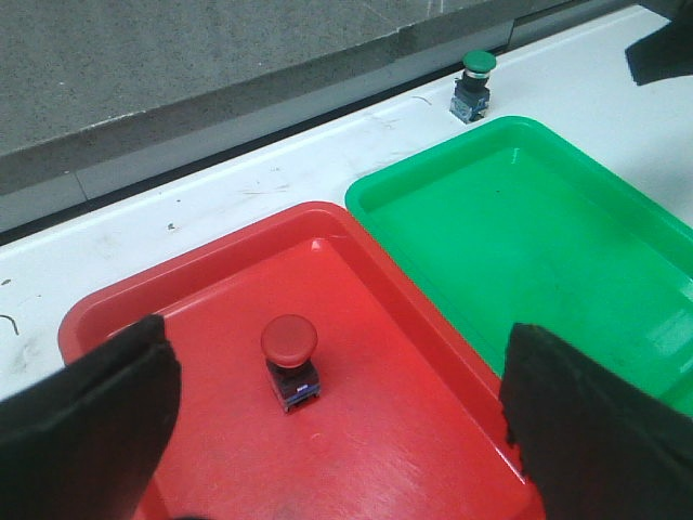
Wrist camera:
Please report how much more distance separates the camera from the point at <342, 29> than from the point at <72, 271>. Report lengths in cm. Reply in plain English.
=> How much farther the point at <342, 29> is than the point at <72, 271> from the camera: 12.0 cm.
distance from camera to the point at <280, 186> (cm)? Reply in plain English.
=> The distance from the camera to the point at <280, 186> is 56.1 cm.
I'd like to know the distance between the point at <386, 82> and the point at <72, 271>. Report lengths in cm. Reply in plain English.
=> The segment joining the point at <386, 82> and the point at <72, 271> has a length of 41.3 cm.
Depth reading at the point at <626, 166> (cm)? Reply in plain English.
=> In this image, the depth of the point at <626, 166> is roughly 60.0 cm.
